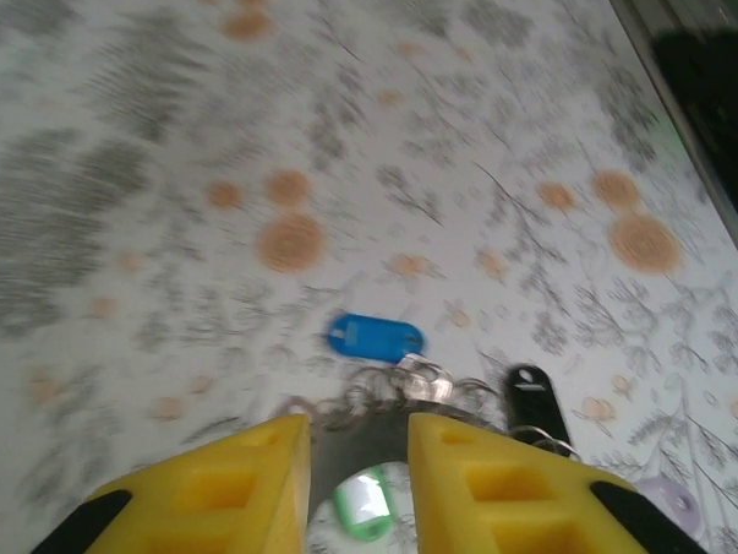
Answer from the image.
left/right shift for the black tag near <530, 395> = 8.2 cm to the right.
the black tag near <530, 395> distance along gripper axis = 10.3 cm.
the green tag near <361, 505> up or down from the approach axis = Down.
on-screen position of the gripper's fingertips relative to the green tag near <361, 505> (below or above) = Above.
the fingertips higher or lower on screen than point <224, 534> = Higher.
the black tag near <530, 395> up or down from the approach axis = Down.
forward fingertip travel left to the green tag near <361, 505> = 6.5 cm.
